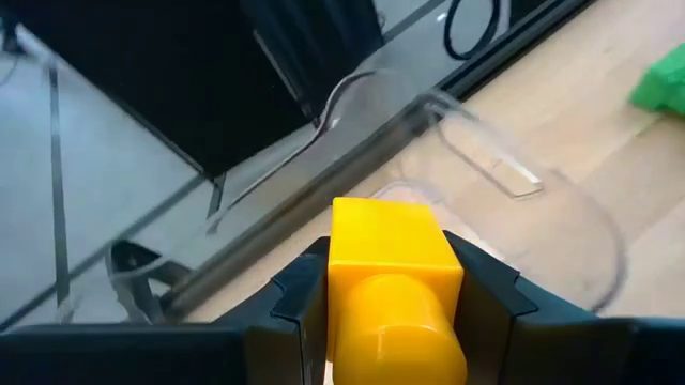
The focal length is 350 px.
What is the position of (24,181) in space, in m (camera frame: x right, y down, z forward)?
(-2.090, -0.098, 2.232)

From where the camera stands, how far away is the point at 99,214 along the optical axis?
5.954 ft

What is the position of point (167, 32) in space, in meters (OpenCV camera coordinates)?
(-0.546, -0.503, 1.055)

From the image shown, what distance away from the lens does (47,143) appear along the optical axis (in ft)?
7.72

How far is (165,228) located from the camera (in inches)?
62.81

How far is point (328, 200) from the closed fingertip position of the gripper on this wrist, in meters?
0.19

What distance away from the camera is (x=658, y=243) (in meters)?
0.21

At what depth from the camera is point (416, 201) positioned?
277mm

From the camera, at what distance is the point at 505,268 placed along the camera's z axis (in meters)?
0.08

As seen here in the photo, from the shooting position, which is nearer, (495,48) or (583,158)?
(583,158)

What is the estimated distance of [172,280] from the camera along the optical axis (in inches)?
11.69

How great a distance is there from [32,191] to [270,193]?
262.7 cm

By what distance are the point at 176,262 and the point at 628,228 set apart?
1.137 feet

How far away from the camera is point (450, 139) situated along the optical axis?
294 mm

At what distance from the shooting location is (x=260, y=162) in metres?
1.57

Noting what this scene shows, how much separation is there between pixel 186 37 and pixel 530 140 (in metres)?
1.14

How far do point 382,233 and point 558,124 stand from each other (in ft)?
0.79

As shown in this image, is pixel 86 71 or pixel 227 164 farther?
pixel 227 164

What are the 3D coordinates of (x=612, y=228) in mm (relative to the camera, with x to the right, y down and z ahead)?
(173, 21, 222)

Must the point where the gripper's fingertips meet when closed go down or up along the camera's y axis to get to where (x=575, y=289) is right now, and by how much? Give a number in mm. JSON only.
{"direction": "down", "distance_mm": 39}

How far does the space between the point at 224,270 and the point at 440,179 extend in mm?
194

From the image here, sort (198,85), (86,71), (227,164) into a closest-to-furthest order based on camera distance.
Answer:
(86,71) < (198,85) < (227,164)

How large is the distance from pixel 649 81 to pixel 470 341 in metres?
0.27

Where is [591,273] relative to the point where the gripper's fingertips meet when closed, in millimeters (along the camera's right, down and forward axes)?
(143, 29, 105)

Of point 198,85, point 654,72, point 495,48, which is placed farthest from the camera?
point 198,85

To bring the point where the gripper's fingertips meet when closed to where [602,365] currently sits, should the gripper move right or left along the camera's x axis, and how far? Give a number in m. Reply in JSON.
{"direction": "right", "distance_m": 0.019}
